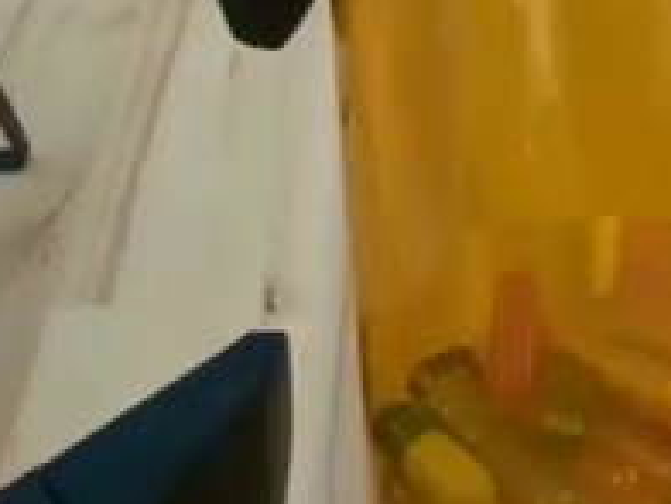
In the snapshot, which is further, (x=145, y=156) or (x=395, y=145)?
(x=145, y=156)

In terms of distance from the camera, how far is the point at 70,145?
0.425m

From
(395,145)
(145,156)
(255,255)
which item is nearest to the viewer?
(395,145)

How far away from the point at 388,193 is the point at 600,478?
0.027m

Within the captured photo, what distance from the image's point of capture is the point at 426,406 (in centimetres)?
9.0

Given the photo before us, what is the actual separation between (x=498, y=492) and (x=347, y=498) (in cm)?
23.2

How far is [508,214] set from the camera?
0.080 metres

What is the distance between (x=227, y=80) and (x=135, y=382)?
140mm

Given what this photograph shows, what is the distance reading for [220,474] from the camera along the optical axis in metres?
0.083

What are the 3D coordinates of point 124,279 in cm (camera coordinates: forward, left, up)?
(37.9, 6.9, -0.9)

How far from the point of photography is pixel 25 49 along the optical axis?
469 mm

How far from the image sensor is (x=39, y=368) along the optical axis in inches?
14.14

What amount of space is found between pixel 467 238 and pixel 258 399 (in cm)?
2.2

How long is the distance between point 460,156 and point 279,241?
0.301 metres

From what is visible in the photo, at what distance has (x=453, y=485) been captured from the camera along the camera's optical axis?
9.0cm

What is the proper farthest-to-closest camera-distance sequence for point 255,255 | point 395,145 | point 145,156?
point 145,156, point 255,255, point 395,145

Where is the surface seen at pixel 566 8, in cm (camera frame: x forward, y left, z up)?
(7.4, -1.6, 1.7)

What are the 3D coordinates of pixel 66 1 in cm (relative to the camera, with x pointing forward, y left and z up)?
(48.7, 11.6, 10.9)

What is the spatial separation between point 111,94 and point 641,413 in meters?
0.382

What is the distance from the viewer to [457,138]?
0.260 ft

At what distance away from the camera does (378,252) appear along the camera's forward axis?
9.0 centimetres

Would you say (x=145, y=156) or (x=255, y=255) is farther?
(x=145, y=156)
